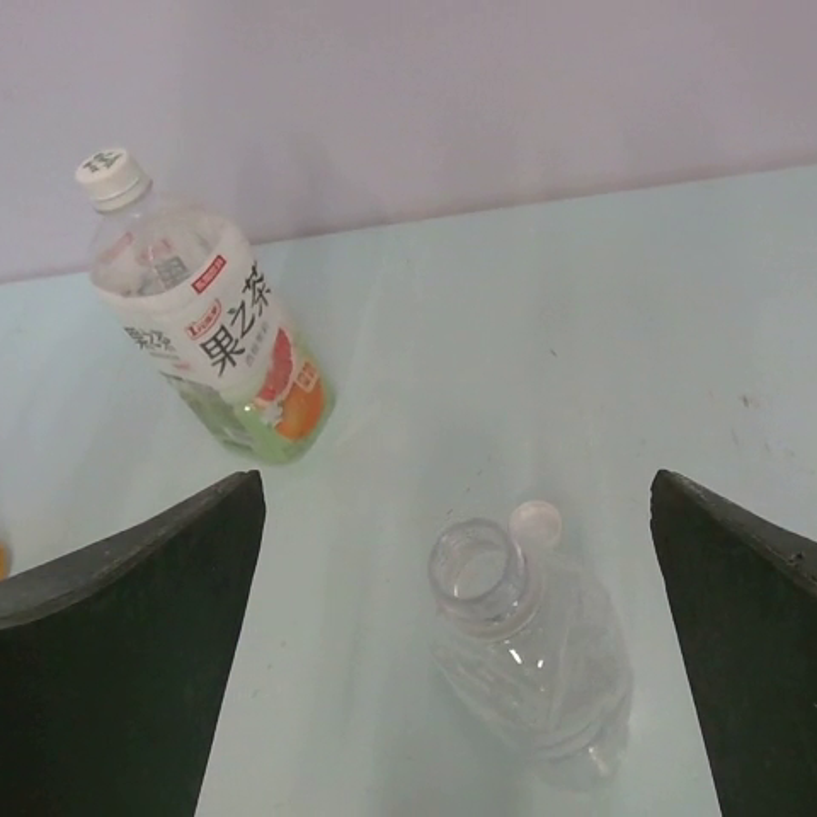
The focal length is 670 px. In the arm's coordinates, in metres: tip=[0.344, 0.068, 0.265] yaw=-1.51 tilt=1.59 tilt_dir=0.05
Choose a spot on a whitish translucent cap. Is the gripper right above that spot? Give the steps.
Whitish translucent cap: pixel (114, 179)
Where the gripper would land: (573, 753)
Offset right in the image: about -0.176 m
Offset up in the image: about 0.215 m
Image right, in the arm's axes = (cos(yaw), sin(yaw)) = (cos(-1.51), sin(-1.51)) = (0.061, -0.998)
Image up, in the arm's axes = (-sin(yaw), cos(yaw)) = (0.998, 0.061)
Move = offset right * image right + offset up * image up = -0.176 * (0.061, -0.998) + 0.215 * (0.998, 0.061) = (0.204, 0.189) m
Target = tip + move = (0.344, 0.068) + (0.204, 0.189) = (0.548, 0.257) m
Length of the move = sqrt(0.204^2 + 0.189^2) = 0.278 m
Lined up (within 0.02 m)? 0.278 >= 0.02, so no
